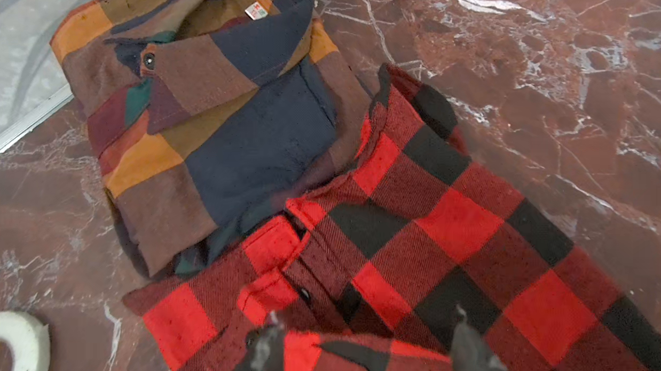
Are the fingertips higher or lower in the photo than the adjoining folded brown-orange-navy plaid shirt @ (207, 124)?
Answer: In the photo, the fingertips appear lower than the adjoining folded brown-orange-navy plaid shirt @ (207, 124).
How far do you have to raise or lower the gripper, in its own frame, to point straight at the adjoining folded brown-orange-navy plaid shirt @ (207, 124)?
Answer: Move 1.2 inches down.
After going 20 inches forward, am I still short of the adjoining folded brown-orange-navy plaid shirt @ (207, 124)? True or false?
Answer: False
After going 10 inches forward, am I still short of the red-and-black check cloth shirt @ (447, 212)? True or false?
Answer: False
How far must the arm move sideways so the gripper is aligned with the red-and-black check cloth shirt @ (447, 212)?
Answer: Should be 2.2 inches to the right.
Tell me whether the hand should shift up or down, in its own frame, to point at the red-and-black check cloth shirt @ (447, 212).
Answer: Go down.
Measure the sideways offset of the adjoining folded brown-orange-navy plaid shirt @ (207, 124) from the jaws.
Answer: It comes to 4.6 inches to the left.
